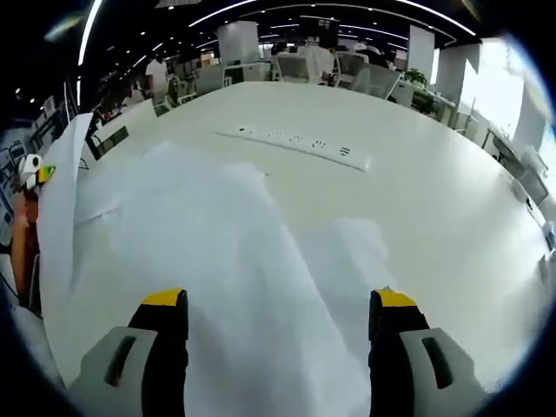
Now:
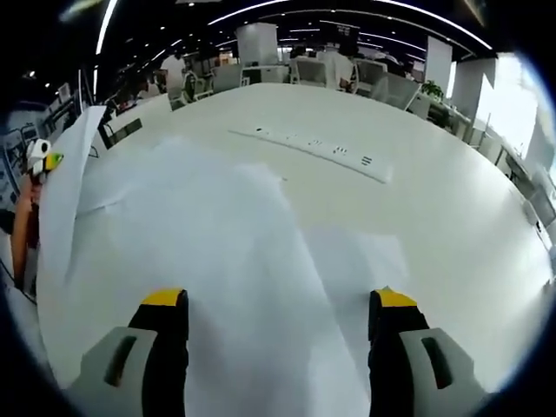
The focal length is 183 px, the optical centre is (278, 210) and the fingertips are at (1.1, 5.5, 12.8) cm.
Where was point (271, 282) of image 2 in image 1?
[264, 279]
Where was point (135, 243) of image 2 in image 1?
[133, 249]
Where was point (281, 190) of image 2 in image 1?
[266, 188]
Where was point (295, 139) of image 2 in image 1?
[277, 136]
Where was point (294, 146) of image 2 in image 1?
[276, 143]
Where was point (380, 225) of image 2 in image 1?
[362, 213]
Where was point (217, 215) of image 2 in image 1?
[208, 216]
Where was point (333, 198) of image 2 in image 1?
[314, 190]
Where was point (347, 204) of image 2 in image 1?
[329, 195]
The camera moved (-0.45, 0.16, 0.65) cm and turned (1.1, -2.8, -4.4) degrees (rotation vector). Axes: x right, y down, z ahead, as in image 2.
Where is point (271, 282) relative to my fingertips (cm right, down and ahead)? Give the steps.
Match in image 1: (264, 279)
Lens distortion: small
With the camera's turn undone = (264, 279) rotated by (-1.1, 2.8, 4.4) degrees = (267, 282)
Shift in x = 267 - 271 = -4 px, too small to triangulate
Depth ≈ 13.2 cm
Right of the camera ≈ -0.5 cm
Down from the camera ≈ 5.4 cm
From the fingertips = (right, down, depth) - fingertips = (-0.5, 5.4, 13.2) - (1.1, 5.5, 12.8) = (-1.6, -0.1, 0.4) cm
Between the fingers? yes
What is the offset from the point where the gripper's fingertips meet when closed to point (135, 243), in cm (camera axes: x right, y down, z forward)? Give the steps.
Match in image 1: (133, 249)
Lens distortion: too large to triangulate
Depth ≈ 15.6 cm
Right of the camera ≈ -15.8 cm
Down from the camera ≈ 3.6 cm
From the fingertips = (right, down, depth) - fingertips = (-15.8, 3.6, 15.6) - (1.1, 5.5, 12.8) = (-16.9, -1.9, 2.8) cm
Between the fingers? no
